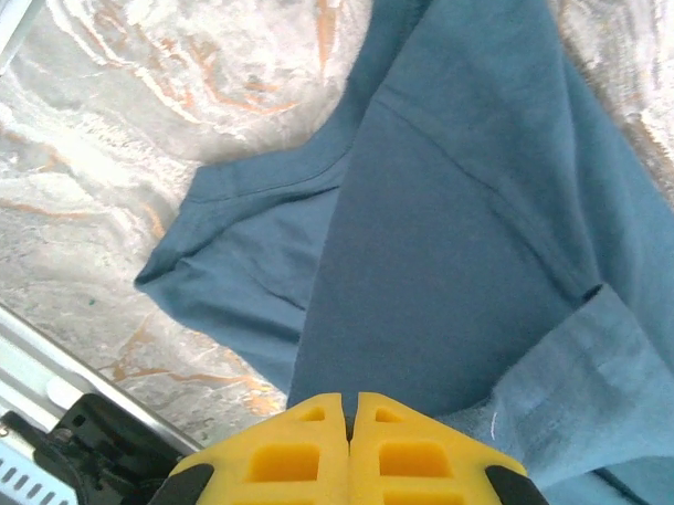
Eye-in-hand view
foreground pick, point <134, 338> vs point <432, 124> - point <432, 124>
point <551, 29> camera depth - 21cm
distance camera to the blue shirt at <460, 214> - 24cm
